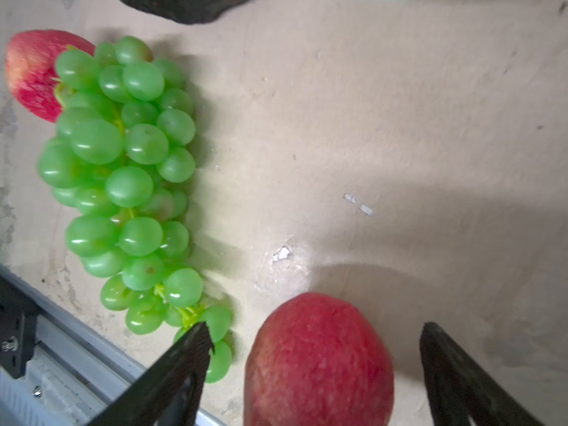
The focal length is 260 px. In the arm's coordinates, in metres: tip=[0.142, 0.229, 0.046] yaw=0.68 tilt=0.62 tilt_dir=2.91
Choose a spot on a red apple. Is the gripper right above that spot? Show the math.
Red apple: pixel (318, 366)
Spot straight below the gripper: (312, 341)
Offset right in the picture ≈ 0.006 m
Offset up in the picture ≈ -0.002 m
Picture right, in the arm's axes = (cos(yaw), sin(yaw)) = (cos(0.68), sin(0.68)) = (0.778, 0.629)
Picture up, in the arm's axes = (-sin(yaw), cos(yaw)) = (-0.629, 0.778)
Move = offset right · picture right + offset up · picture up = 0.006 · (0.778, 0.629) + (-0.002) · (-0.629, 0.778) = (0.006, 0.002) m
Goal = tip + move = (0.142, 0.229) + (0.006, 0.002) = (0.148, 0.231) m
Length of the move = √(0.006² + 0.002²) = 0.006 m
Lined up (within 0.02 m)? 0.006 < 0.02, so yes
